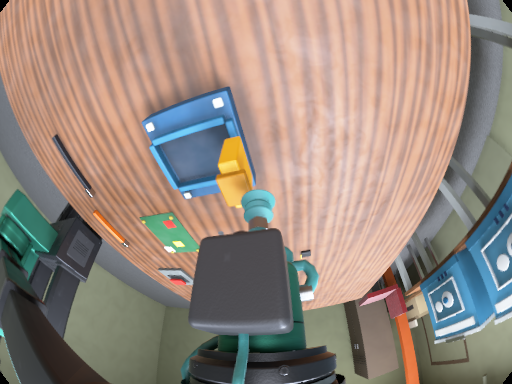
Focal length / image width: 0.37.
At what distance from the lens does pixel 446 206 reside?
1.595 meters

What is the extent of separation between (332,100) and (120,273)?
4.103 meters

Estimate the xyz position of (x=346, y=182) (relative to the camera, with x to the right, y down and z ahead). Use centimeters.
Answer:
(14.9, -1.6, 28.5)

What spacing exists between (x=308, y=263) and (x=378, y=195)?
0.988 feet

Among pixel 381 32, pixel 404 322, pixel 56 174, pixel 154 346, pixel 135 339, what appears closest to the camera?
pixel 381 32

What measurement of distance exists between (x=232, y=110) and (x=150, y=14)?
0.159 m

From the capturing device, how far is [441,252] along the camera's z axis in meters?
1.892

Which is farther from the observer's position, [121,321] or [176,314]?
[176,314]

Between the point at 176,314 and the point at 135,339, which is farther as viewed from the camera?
the point at 176,314

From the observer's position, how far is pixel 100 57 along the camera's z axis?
0.450ft

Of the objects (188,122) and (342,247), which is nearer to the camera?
(188,122)

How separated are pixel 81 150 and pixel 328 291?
916 mm

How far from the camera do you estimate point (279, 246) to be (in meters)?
0.060

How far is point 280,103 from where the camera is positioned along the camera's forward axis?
0.203m

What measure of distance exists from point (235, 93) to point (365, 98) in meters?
0.163

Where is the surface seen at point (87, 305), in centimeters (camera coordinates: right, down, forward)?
(-311.6, 209.9, 201.4)

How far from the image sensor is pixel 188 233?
36.9cm

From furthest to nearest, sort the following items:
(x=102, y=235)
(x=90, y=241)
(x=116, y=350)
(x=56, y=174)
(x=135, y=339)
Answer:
(x=135, y=339) → (x=116, y=350) → (x=90, y=241) → (x=102, y=235) → (x=56, y=174)

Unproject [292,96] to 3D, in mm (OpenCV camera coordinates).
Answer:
(42, -111, 197)

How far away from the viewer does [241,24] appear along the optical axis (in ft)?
0.460

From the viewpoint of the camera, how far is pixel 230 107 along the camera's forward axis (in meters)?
0.180

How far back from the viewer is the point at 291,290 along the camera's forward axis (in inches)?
2.89

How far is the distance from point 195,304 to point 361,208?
1.182 ft
